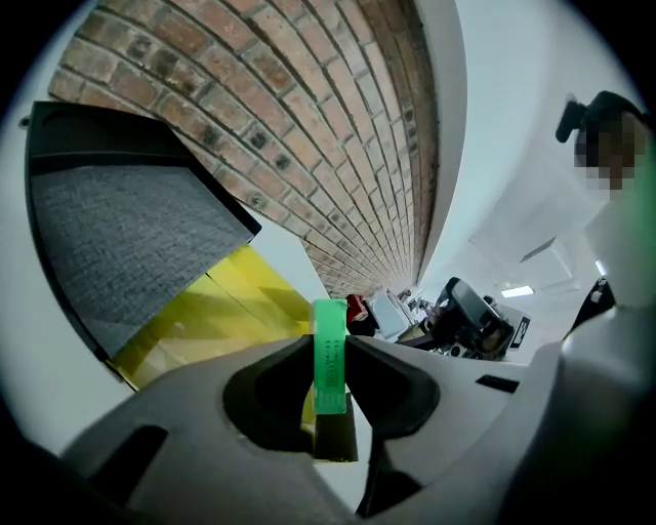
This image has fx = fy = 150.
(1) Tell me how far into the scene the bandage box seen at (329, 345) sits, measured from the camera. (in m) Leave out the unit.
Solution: 0.096
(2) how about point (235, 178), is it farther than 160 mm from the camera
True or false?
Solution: True
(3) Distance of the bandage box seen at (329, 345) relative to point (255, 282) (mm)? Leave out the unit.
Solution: 172
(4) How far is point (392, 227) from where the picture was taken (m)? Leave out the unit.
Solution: 0.875
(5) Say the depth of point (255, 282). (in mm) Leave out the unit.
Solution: 226
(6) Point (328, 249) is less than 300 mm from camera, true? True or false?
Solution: False
